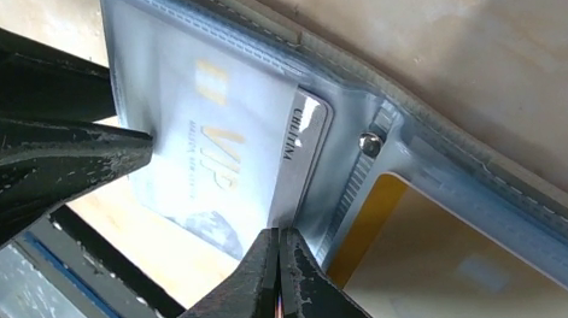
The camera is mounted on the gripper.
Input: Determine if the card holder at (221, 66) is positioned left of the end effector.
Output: yes
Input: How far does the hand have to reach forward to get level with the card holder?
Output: 1 cm
